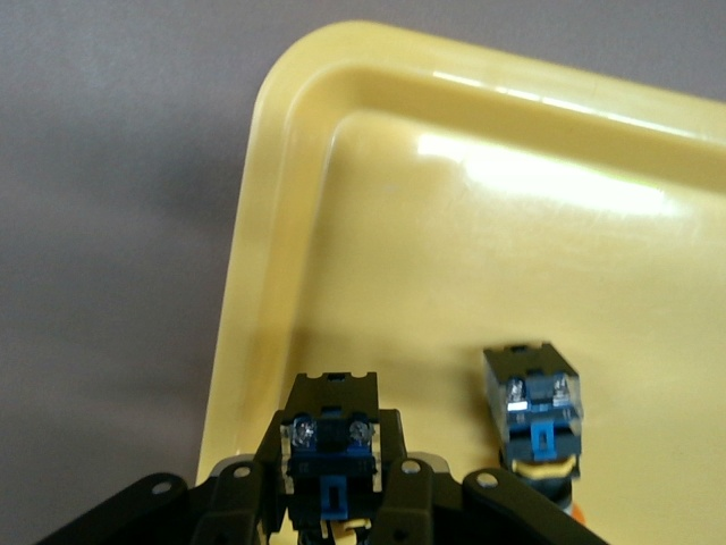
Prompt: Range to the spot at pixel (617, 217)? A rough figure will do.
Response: ~176 mm

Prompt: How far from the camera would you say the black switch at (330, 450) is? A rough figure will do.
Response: ~128 mm

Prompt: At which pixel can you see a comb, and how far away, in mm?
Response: I don't see a comb.

